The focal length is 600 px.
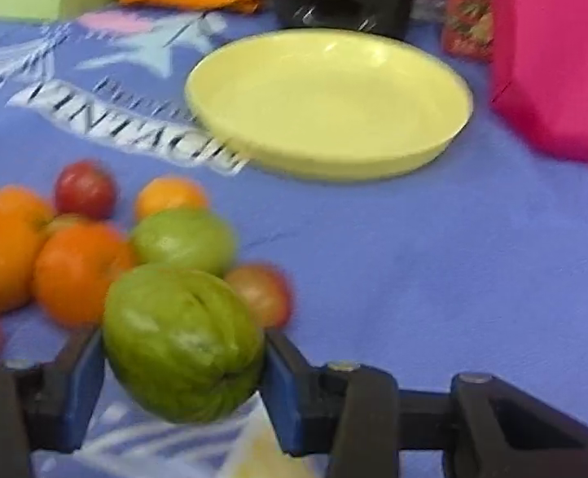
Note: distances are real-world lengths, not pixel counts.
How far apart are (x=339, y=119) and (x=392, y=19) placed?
6.85 inches

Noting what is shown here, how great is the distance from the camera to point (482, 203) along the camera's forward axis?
13.51 inches

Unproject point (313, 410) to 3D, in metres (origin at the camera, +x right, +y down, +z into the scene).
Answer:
(0.004, 0.028, 0.096)

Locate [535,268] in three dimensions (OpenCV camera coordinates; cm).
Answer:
(12.8, 1.7, 30.2)

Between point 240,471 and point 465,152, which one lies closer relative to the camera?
point 240,471

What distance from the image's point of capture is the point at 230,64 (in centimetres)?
45.7

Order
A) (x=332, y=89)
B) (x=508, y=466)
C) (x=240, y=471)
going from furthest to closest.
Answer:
(x=332, y=89) > (x=240, y=471) > (x=508, y=466)

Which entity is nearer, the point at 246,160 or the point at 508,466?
the point at 508,466

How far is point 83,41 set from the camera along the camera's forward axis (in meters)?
0.52

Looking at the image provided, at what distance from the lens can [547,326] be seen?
270mm

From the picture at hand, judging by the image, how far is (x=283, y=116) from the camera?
0.41 m

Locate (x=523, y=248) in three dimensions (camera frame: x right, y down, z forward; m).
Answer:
(0.125, 0.007, 0.314)

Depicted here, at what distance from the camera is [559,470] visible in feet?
0.22

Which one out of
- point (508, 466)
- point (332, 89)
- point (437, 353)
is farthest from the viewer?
point (332, 89)

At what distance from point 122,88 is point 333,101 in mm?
159

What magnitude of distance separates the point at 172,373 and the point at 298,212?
0.717ft

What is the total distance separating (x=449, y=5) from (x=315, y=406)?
1.643ft

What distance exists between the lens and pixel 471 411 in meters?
0.09

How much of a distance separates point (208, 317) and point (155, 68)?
15.66 inches

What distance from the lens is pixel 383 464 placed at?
7.2 cm

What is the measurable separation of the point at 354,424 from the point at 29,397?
5.0 cm

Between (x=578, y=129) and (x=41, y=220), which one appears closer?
(x=41, y=220)

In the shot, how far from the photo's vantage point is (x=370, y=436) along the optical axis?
7.8 centimetres
